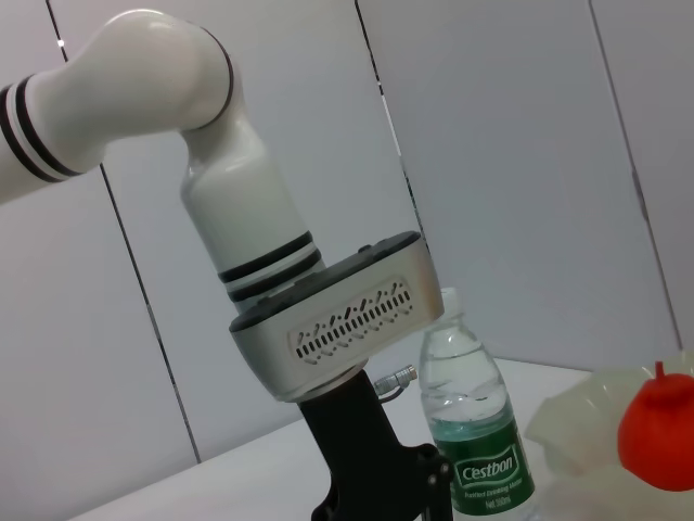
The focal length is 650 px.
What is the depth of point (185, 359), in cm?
85.4
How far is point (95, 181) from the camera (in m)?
0.815
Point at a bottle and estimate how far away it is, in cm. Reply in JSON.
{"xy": [473, 445], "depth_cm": 44.0}
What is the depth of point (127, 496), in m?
0.797
